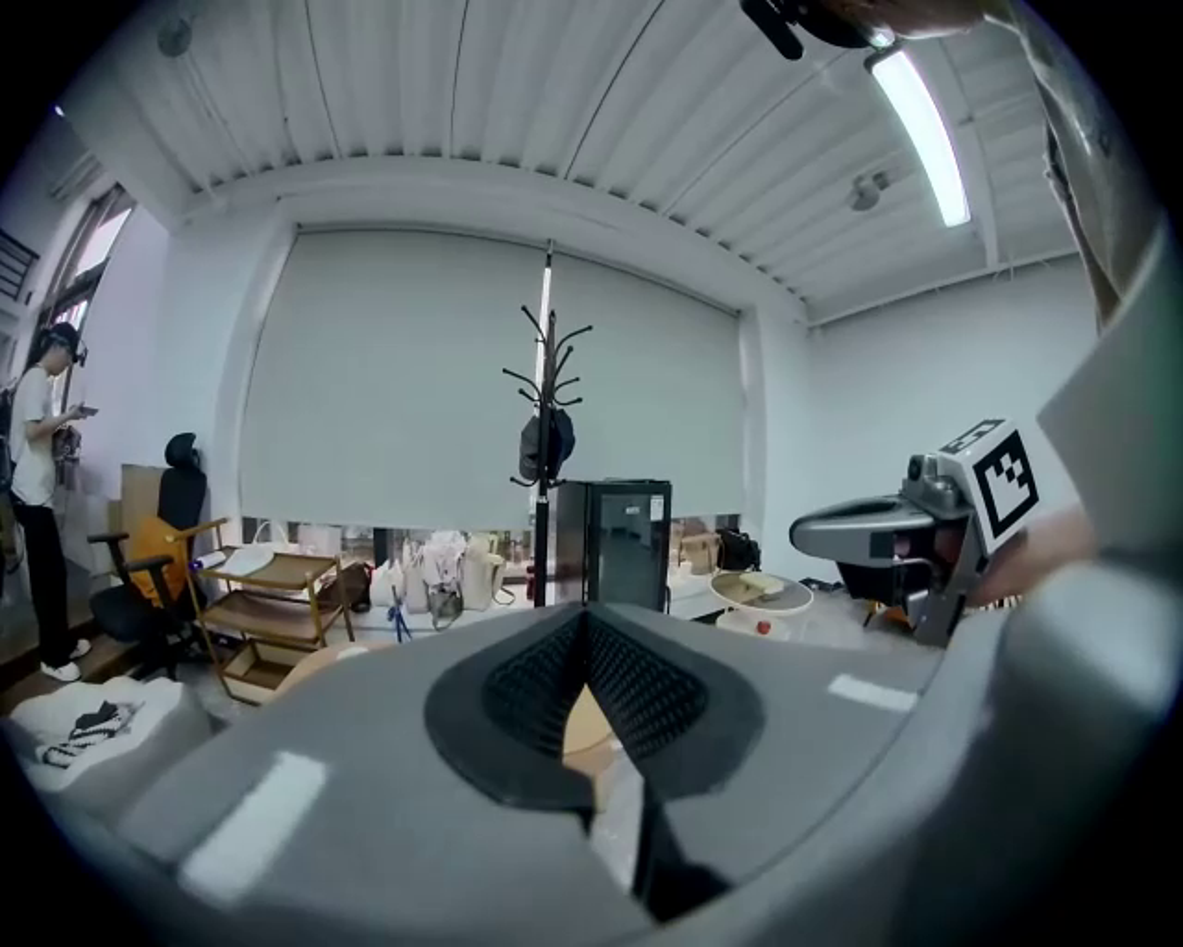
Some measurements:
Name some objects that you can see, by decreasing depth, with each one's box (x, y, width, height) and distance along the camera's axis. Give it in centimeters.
- black bag: [717, 529, 45, 43]; 191.1 cm
- white bag: [460, 538, 45, 72]; 128.9 cm
- white bag: [421, 531, 45, 55]; 128.4 cm
- round white table: [710, 573, 103, 67]; 121.6 cm
- white bag: [401, 551, 28, 63]; 113.7 cm
- white bag: [370, 560, 26, 50]; 111.0 cm
- black coat rack: [503, 305, 90, 302]; 108.5 cm
- black mini fridge: [553, 481, 118, 129]; 106.3 cm

